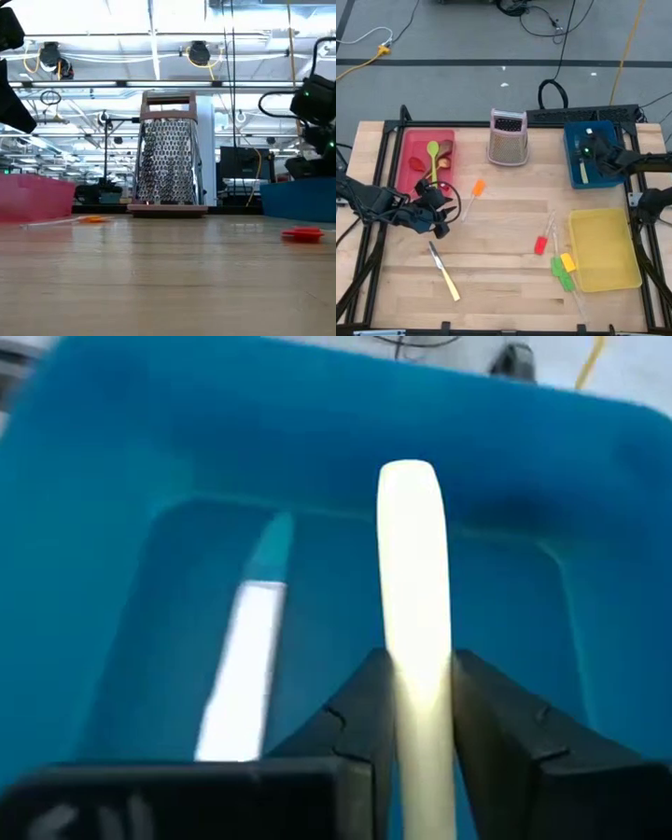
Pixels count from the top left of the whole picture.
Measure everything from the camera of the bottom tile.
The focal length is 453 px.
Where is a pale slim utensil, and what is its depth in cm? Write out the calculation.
Pixel: (241, 672)
Opposite edges: (225, 635), (277, 644)
Size in the image = √((277 − 225)² + (644 − 635)²) = 53 px
True size ≈ 1.8 cm
Depth = focal length × true size ÷ size in the image = 453 × 1.8 ÷ 53 = 15.4 cm
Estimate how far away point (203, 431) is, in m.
0.158
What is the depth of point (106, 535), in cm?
14.4
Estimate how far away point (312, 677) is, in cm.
15.7
